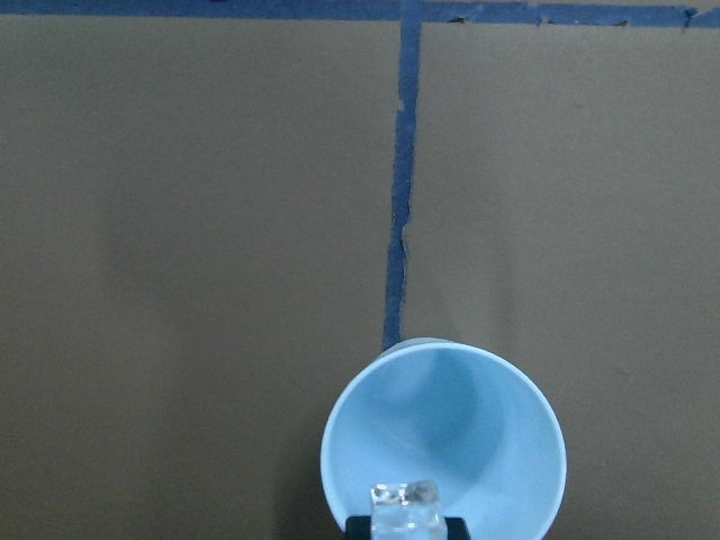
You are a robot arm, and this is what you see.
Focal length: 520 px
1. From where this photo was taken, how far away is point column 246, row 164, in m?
Maybe 0.252 m.
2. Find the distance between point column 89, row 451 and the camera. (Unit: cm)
It's 25.9 cm away.
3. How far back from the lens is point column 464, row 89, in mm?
I'd estimate 244 mm.
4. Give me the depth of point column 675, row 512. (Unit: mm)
Point column 675, row 512 sits about 240 mm away.
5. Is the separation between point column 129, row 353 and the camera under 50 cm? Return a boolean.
True
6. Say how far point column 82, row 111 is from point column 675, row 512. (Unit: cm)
Looks like 34.2 cm.
